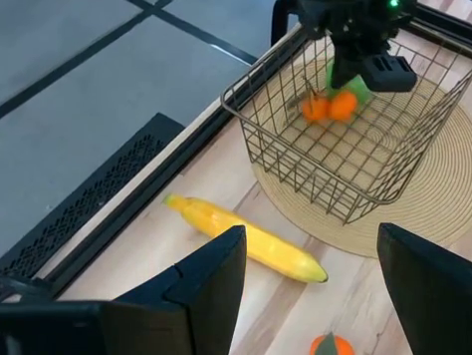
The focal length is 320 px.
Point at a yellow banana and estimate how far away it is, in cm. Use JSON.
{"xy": [280, 254], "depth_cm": 36.3}
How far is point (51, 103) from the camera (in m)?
1.60
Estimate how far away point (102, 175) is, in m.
0.76
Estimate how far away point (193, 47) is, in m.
1.85
